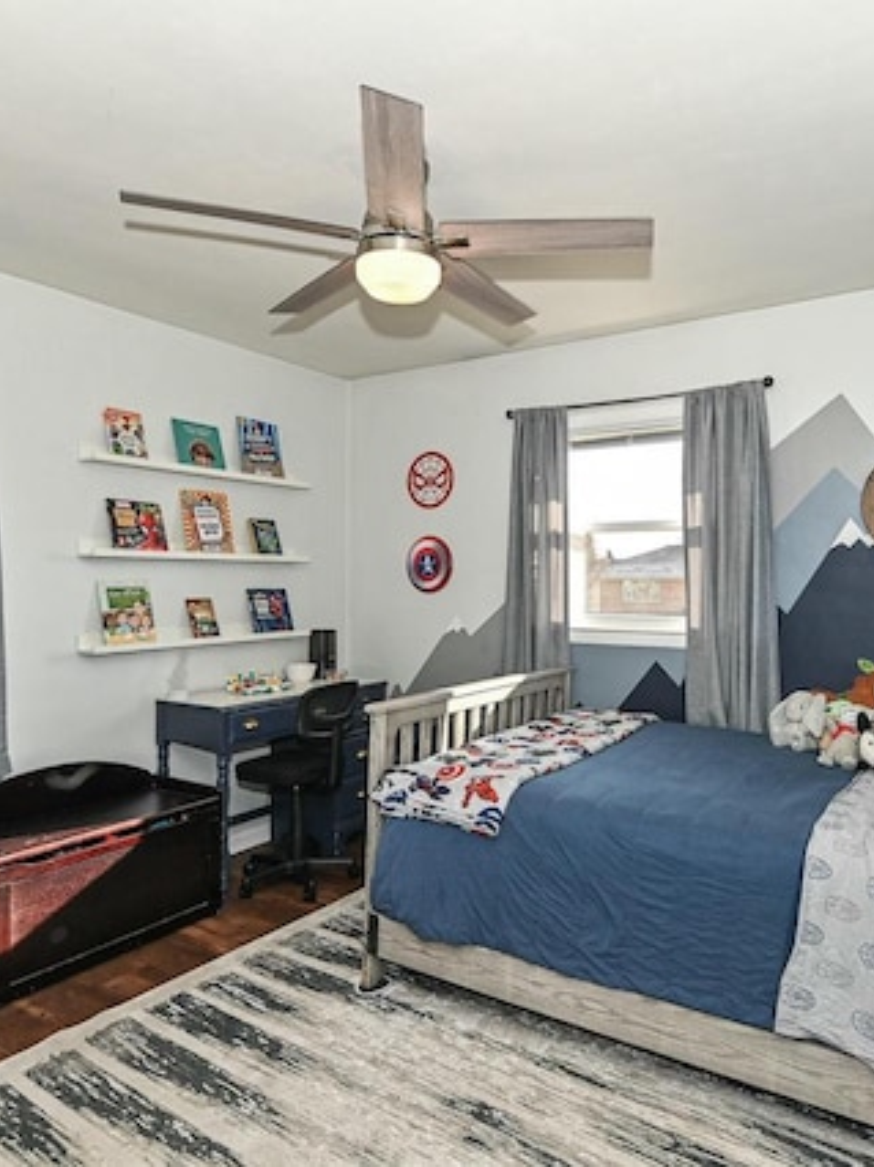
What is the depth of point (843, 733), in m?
2.814
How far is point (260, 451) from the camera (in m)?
4.191
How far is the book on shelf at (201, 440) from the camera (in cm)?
387.5
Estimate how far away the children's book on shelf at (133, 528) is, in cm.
358.5
